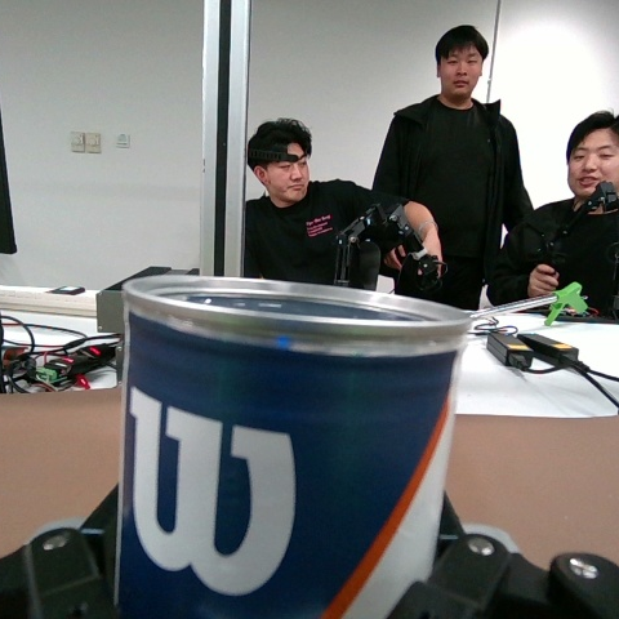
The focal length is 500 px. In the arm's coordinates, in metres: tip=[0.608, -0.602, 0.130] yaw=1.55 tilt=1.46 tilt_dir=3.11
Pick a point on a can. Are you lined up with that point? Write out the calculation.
Can: at (286, 451)
Going straight down, the gripper lands at: (284, 504)
Gap right in the picture ≈ 0.002 m
Gap up in the picture ≈ -0.073 m (as if seen from straight overhead; perspective puts the point's pixel above the landing spot)
Picture right, in the arm's axes = (cos(yaw), sin(yaw)) = (cos(1.55), sin(1.55)) = (0.021, 1.000)
Picture up, in the arm's axes = (-sin(yaw), cos(yaw)) = (-1.000, 0.021)
Move = gap right * picture right + gap up * picture up = 0.002 * (0.021, 1.000) + (-0.073) * (-1.000, 0.021) = (0.073, 0.000) m
New position = tip + move = (0.608, -0.602) + (0.073, 0.000) = (0.681, -0.602) m
Distance to move = sqrt(0.073^2 + 0.000^2) = 0.073 m
Lined up (within 0.02 m)? 0.073 >= 0.02, so no
